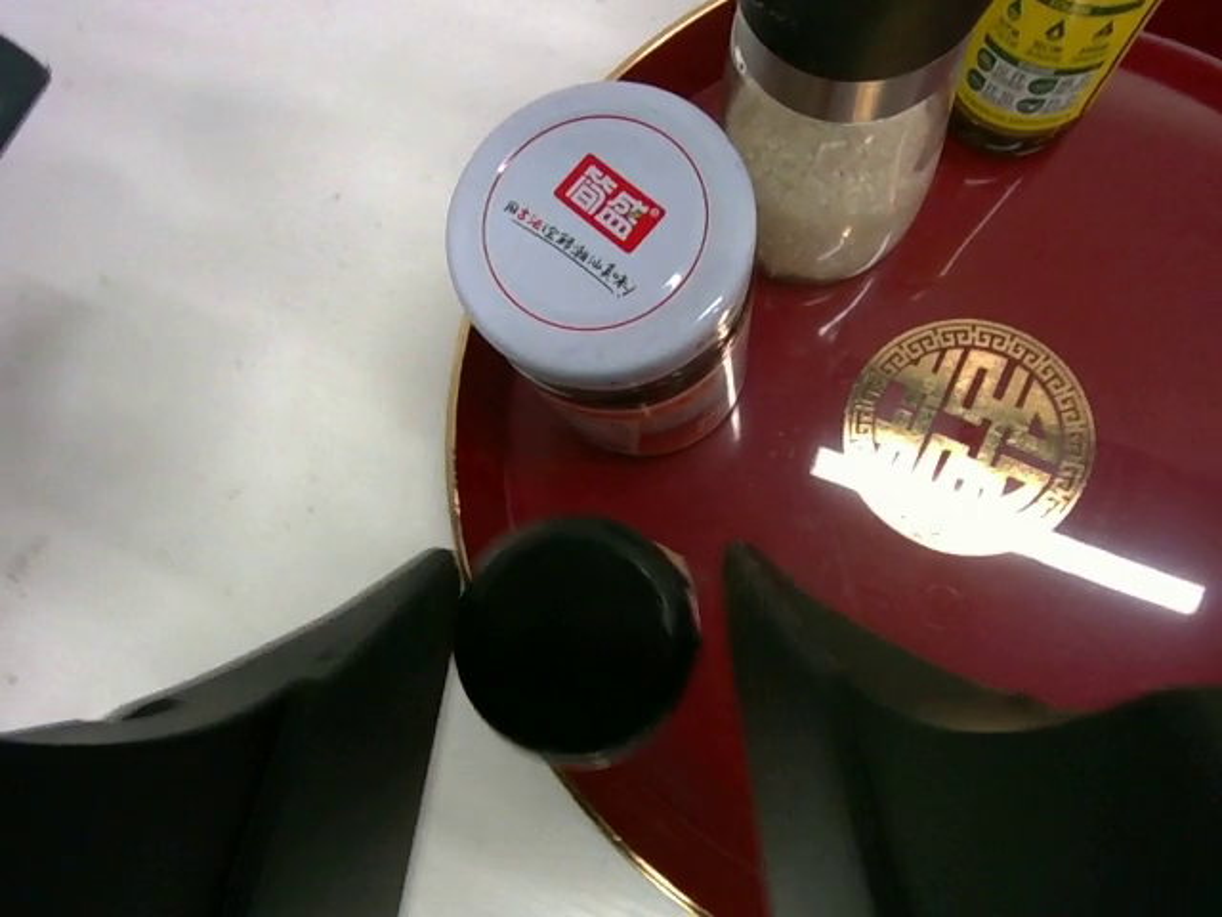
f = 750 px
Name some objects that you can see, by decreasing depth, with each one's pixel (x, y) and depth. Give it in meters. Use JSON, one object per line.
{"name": "red round tray", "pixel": [1053, 314], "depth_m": 0.222}
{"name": "yellow labeled bottle", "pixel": [1033, 67], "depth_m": 0.192}
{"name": "glass grinder bottle", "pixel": [837, 111], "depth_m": 0.155}
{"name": "glass jar with white lid", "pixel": [602, 237], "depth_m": 0.144}
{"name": "glass grinder bottle", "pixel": [577, 639], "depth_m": 0.123}

